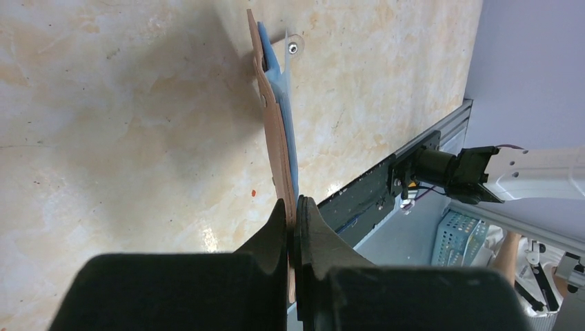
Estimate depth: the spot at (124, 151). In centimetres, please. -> 19.0 cm
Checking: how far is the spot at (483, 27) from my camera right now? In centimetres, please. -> 65.8 cm
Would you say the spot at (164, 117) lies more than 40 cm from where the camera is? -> no
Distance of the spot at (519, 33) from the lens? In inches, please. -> 24.4 in
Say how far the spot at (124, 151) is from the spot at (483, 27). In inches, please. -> 30.2 in
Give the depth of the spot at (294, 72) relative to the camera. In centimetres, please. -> 27.9 cm
